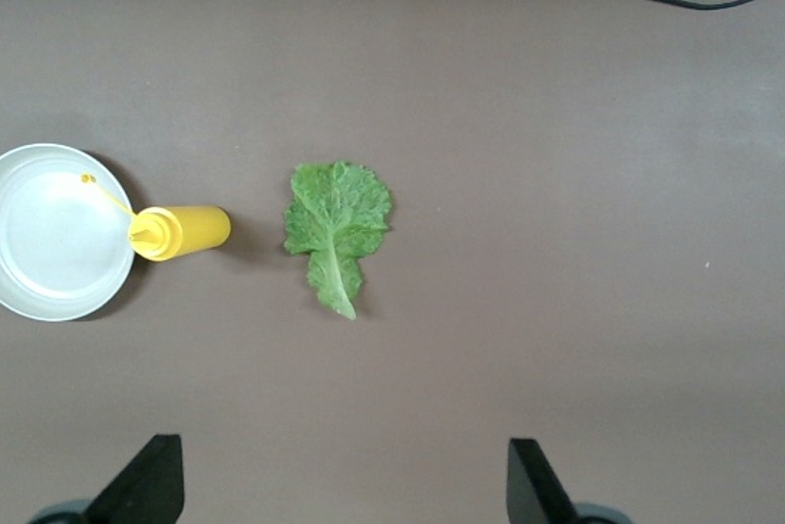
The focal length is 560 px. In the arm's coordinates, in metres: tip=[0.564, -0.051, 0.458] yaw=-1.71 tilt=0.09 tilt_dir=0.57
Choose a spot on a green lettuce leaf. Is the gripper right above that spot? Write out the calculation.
Green lettuce leaf: pixel (336, 214)
Spot straight below the gripper: (398, 284)
Offset right in the image: about -0.065 m
Offset up in the image: about 0.078 m
Image right, in the arm's axes = (cos(yaw), sin(yaw)) = (cos(-1.71), sin(-1.71)) = (-0.139, -0.990)
Image up, in the arm's axes = (-sin(yaw), cos(yaw)) = (0.990, -0.139)
Move = offset right * image right + offset up * image up = -0.065 * (-0.139, -0.990) + 0.078 * (0.990, -0.139) = (0.086, 0.054) m
New position = tip + move = (0.564, -0.051) + (0.086, 0.054) = (0.650, 0.003) m
Length of the move = sqrt(0.086^2 + 0.054^2) = 0.102 m
Lined up (within 0.02 m)? 0.102 >= 0.02, so no
